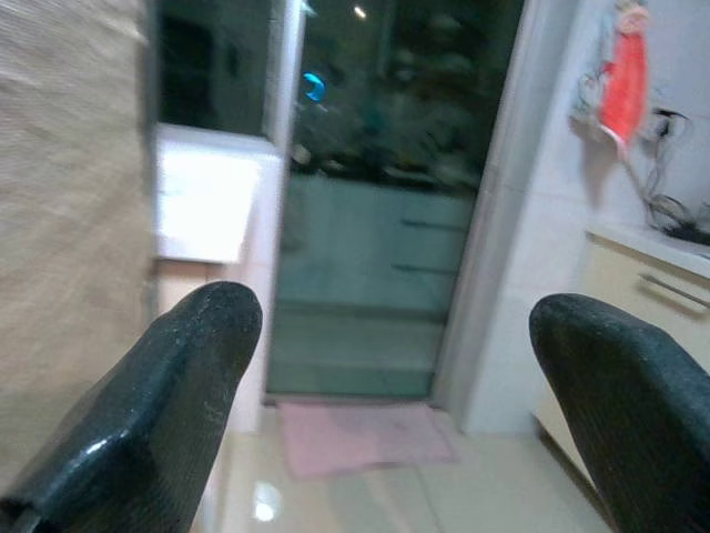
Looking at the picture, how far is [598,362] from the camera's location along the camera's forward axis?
79 millimetres

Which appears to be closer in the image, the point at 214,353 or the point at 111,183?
the point at 214,353

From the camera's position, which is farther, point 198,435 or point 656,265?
point 656,265

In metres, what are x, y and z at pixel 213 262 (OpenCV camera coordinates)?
(-0.204, -0.007, 0.633)

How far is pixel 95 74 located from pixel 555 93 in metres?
1.017

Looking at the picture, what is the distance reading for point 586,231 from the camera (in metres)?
1.178

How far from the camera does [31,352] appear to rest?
0.226m

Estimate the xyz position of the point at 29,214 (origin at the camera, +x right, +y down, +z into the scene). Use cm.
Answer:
(-16.4, -2.6, 22.3)

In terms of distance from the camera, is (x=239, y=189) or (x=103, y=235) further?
(x=239, y=189)

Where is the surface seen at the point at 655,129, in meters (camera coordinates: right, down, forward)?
(0.692, -0.324, 1.055)

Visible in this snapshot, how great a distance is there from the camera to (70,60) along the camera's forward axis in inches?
10.47

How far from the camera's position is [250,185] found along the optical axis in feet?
3.136

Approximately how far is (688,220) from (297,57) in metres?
1.007

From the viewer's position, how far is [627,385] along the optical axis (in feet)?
0.234

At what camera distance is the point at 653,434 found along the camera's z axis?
0.066 m

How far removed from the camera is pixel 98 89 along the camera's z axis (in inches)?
12.22

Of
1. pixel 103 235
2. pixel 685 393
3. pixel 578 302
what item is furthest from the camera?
pixel 103 235

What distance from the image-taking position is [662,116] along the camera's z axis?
1.041 m

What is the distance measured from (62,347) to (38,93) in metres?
0.139

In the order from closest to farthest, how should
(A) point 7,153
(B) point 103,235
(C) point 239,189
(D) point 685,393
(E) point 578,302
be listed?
(D) point 685,393 < (E) point 578,302 < (A) point 7,153 < (B) point 103,235 < (C) point 239,189

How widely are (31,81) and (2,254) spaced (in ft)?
0.293

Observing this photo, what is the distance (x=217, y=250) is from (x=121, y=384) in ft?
1.890

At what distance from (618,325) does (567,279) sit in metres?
1.256
